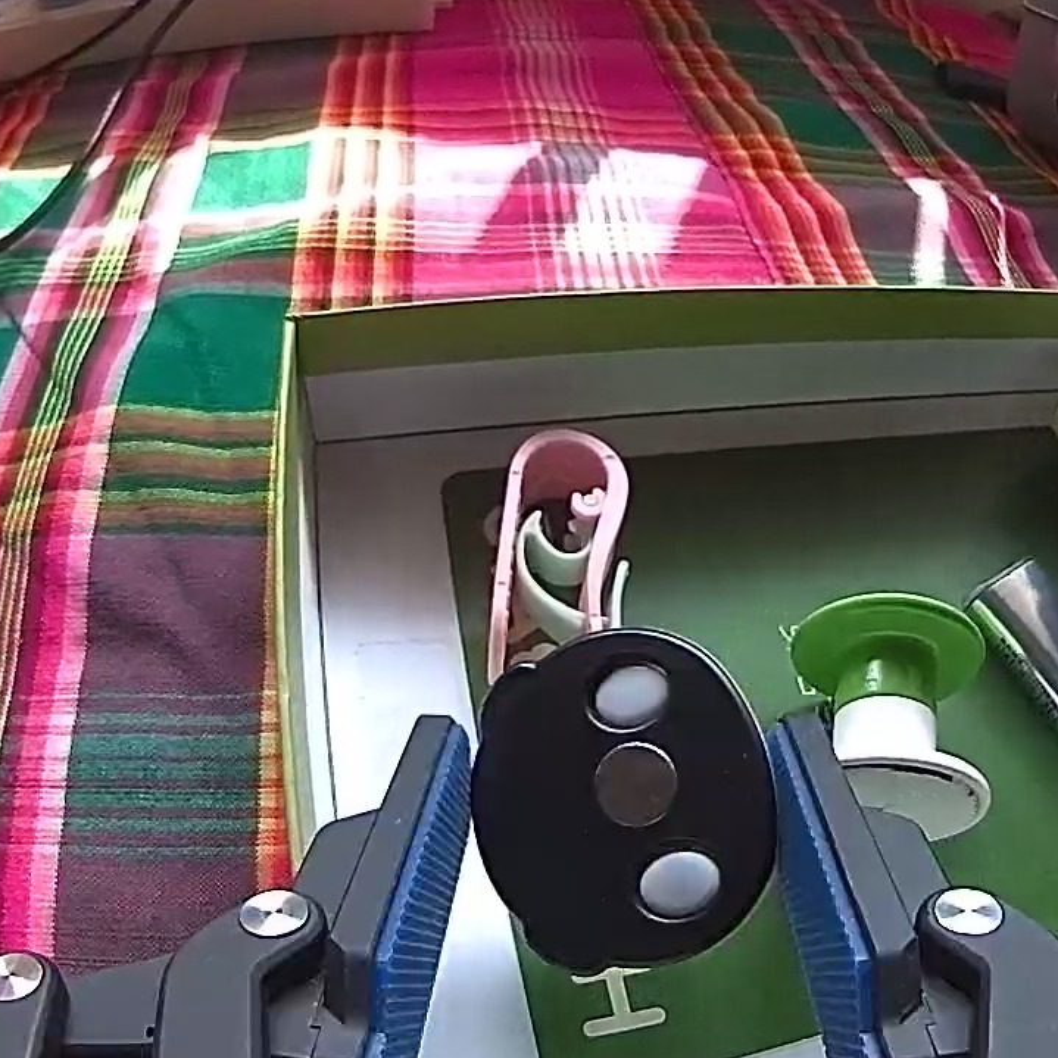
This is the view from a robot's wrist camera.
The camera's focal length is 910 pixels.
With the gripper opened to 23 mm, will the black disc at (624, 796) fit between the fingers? Nope.
